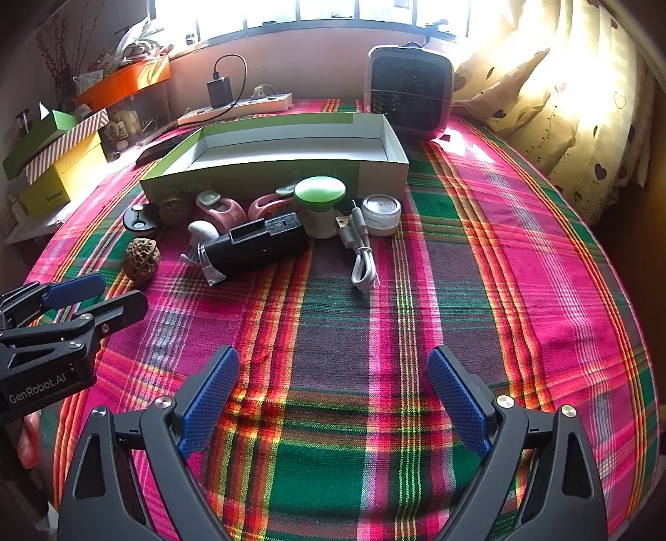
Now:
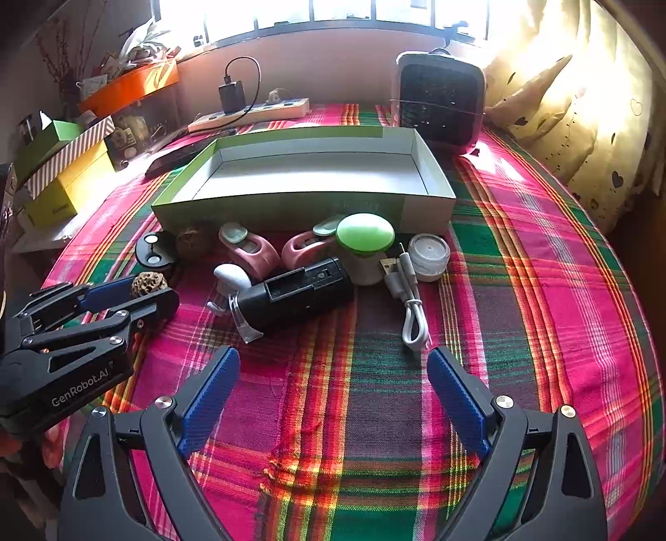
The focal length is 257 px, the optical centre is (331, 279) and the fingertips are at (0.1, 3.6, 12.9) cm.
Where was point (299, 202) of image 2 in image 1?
[266, 172]
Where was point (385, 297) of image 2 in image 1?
[339, 248]
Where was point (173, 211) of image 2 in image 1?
[158, 184]
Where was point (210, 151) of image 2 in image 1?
[195, 138]
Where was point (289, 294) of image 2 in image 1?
[248, 238]
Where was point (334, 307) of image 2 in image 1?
[291, 256]
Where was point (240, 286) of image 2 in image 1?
[209, 237]
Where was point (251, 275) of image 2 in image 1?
[220, 229]
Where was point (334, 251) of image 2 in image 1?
[294, 208]
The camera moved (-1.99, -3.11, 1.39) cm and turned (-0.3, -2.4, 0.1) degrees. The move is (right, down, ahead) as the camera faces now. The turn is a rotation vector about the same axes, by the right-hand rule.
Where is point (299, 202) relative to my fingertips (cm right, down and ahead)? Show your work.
In image 1: (266, 172)
Lens distortion: too large to triangulate
Estimated depth ≈ 16.4 cm
Right of the camera ≈ -2.1 cm
Down from the camera ≈ -5.1 cm
Offset = (right, down, depth) - fingertips = (-2.1, -5.1, 16.4) - (0.1, 3.6, 12.9) = (-2.2, -8.7, 3.5) cm
Between the fingers? no
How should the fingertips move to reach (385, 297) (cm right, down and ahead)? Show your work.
In image 1: (339, 248)
Lens distortion: small
Without the rotation = (339, 248) rotated by (0.3, 2.4, -0.1) degrees = (350, 247)
Parallax in y = 247 - 297 = -50 px
Pixels from centre = 247 - 279 = -32 px
Depth = (focal length × move down - pixels from centre × move ahead) / parallax = (257 × (-3.11) - (-32) × 1.39) / (-50) = (-799.27 - (-44.48)) / (-50) = -754.79 / (-50) = 15.1 cm
Right of the camera = (x - centre x) × depth / focal length = (385 - 331) × 15.1 / 257 = 3.2 cm
Down from the camera = (y - centre y) × depth / focal length = (297 - 279) × 15.1 / 257 = 1.1 cm
Offset = (right, down, depth) - fingertips = (3.2, 1.1, 15.1) - (0.1, 3.6, 12.9) = (3.1, -2.5, 2.2) cm
Between the fingers? no
